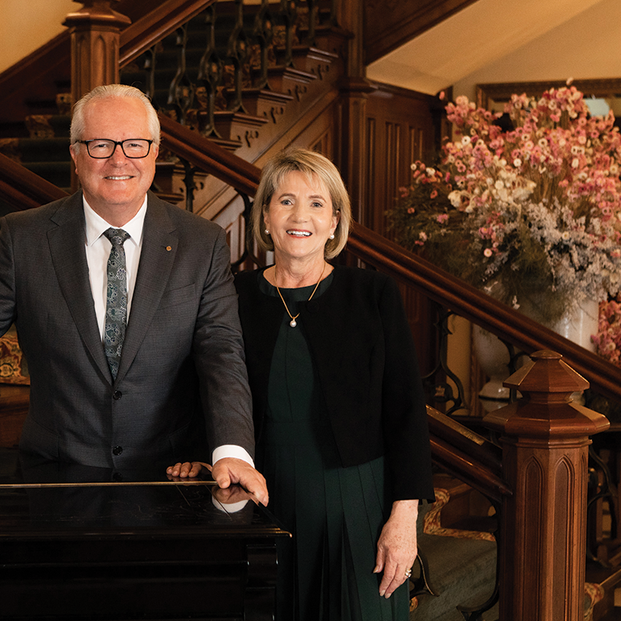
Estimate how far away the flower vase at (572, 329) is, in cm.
444.9
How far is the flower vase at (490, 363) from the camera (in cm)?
450.0
